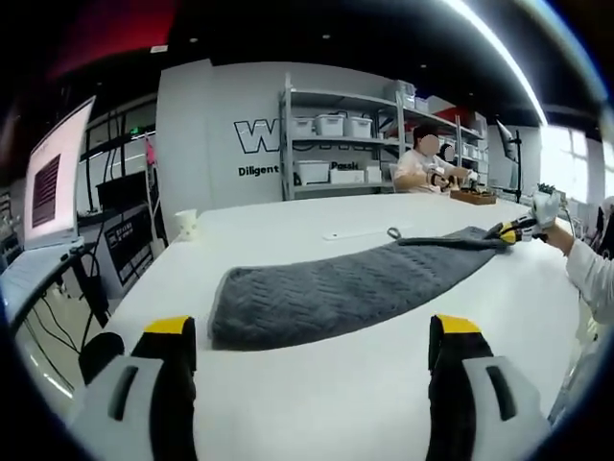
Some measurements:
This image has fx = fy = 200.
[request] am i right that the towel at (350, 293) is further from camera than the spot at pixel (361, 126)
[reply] No.
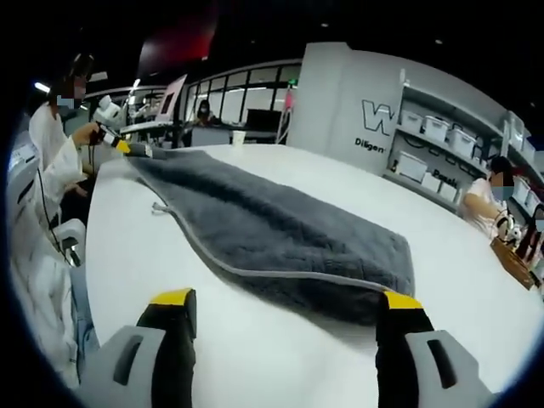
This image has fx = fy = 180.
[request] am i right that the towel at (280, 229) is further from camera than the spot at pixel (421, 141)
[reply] No.
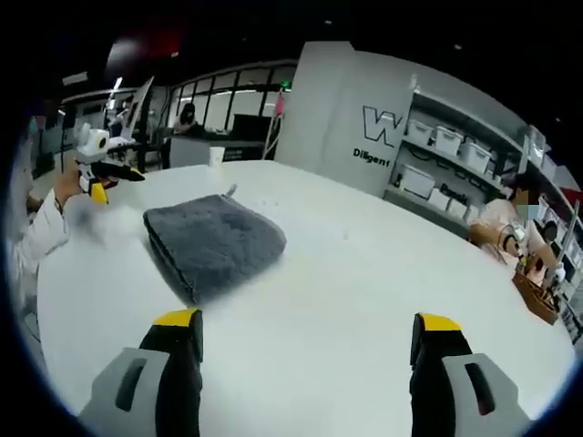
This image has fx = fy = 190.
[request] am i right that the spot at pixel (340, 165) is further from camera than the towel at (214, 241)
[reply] Yes.
